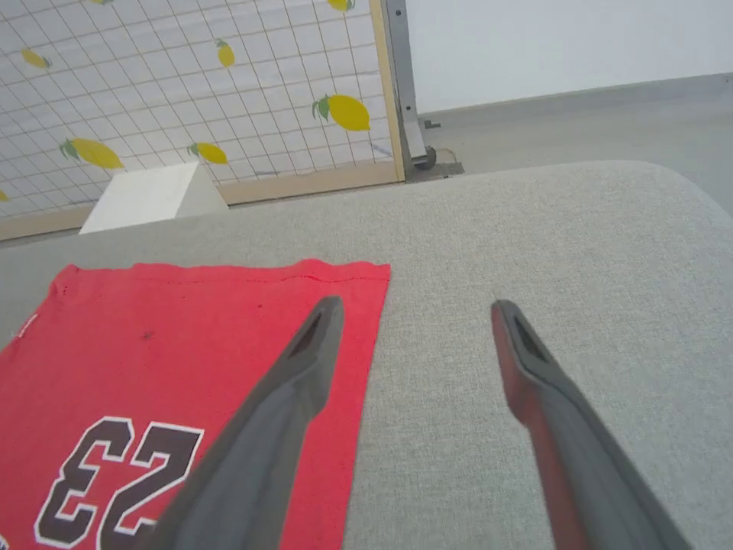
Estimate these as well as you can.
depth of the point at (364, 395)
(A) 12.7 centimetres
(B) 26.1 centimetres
(B) 26.1 centimetres
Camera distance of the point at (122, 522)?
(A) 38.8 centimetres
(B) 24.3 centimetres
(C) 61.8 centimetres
(B) 24.3 centimetres
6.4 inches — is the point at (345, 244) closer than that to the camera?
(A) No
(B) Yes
(A) No
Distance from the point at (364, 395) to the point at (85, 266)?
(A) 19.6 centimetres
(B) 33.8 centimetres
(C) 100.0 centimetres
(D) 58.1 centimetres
(B) 33.8 centimetres
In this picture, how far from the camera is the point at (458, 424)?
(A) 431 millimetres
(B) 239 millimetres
(B) 239 millimetres
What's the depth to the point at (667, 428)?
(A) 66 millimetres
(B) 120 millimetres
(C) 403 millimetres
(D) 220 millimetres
(D) 220 millimetres
